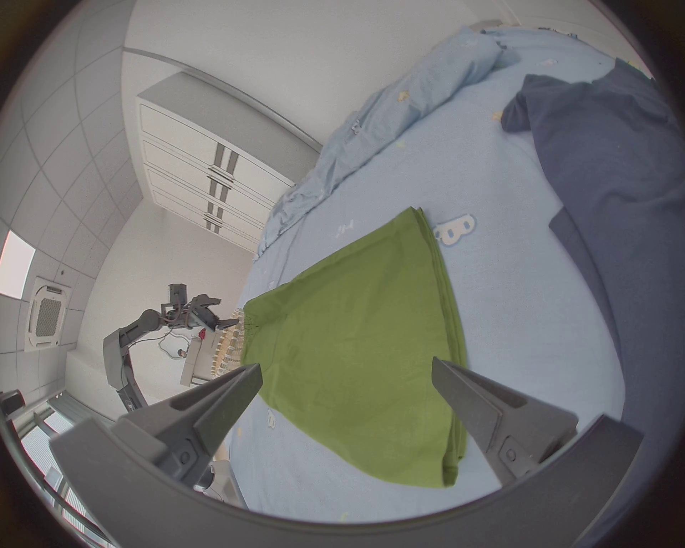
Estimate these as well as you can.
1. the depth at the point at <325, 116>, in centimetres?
117.5 centimetres
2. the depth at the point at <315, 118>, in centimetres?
120.2 centimetres
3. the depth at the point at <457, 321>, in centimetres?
14.0 centimetres
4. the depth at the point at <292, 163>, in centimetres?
127.4 centimetres
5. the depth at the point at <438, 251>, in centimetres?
18.2 centimetres
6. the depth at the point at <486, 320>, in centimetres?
12.1 centimetres
